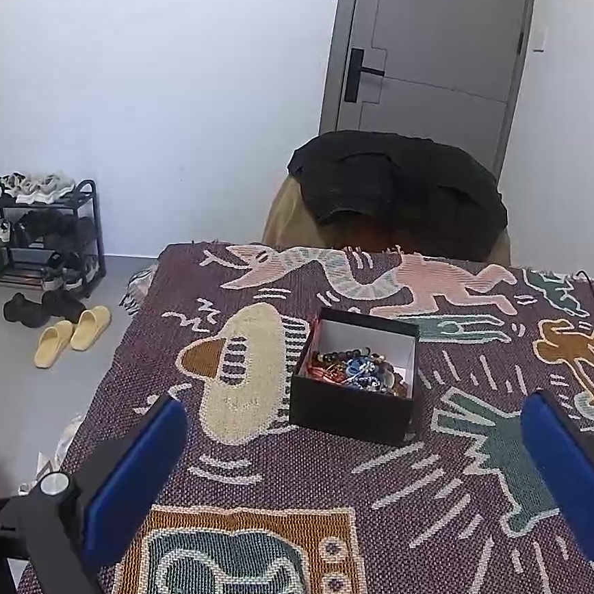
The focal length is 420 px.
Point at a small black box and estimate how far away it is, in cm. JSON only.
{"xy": [355, 401], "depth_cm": 33.5}
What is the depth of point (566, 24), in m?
1.344
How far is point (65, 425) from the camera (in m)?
1.063
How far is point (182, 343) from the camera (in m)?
0.430
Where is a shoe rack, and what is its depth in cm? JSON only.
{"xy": [40, 230], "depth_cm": 150.9}
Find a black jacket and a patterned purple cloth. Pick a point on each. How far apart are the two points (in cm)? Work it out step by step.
Black jacket: at (399, 192), depth ≈ 85.6 cm
Patterned purple cloth: at (423, 490), depth ≈ 31.2 cm
Gap in the image plane ≈ 34.8 cm
Depth gap = 85.6 - 31.2 = 54.4 cm
Distance = √(gap in the image plane² + depth gap²) = √(34.8² + 54.4²) = 64.6 cm
